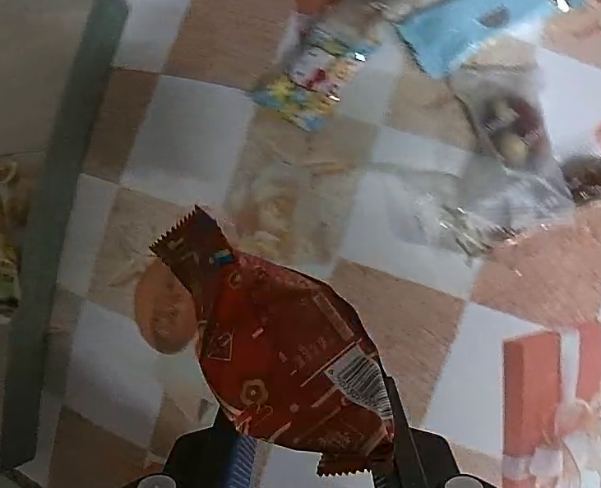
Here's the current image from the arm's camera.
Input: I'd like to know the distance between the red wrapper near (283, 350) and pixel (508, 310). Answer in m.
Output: Roughly 0.170 m in a straight line.
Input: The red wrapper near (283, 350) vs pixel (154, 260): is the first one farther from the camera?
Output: No
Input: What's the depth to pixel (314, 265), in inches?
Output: Pixel (314, 265) sits about 9.8 in away.
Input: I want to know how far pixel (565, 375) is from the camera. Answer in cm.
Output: About 21.3 cm from the camera.
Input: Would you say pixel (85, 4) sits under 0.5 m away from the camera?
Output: Yes
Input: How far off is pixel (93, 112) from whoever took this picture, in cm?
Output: It's about 27.5 cm away.
